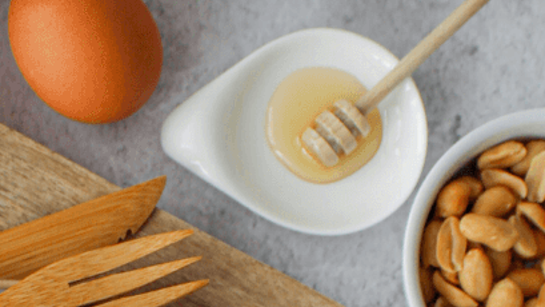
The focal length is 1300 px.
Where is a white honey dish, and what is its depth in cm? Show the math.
Position in the image: (251, 158)
Edge pixels: (163, 123), (424, 150)
Span in pixels = sqrt((424 - 163)^2 + (150 - 123)^2) = 262 px
True span: about 9.1 cm
Distance from the camera = focal length * true span / span in pixels = 1300 * 9.1 / 262 = 45.2 cm
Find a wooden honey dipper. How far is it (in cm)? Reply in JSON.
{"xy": [353, 115], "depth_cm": 44.1}
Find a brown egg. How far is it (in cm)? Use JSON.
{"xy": [84, 42], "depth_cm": 41.6}
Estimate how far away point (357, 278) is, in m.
0.46
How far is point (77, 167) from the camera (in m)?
0.44
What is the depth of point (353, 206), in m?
0.45
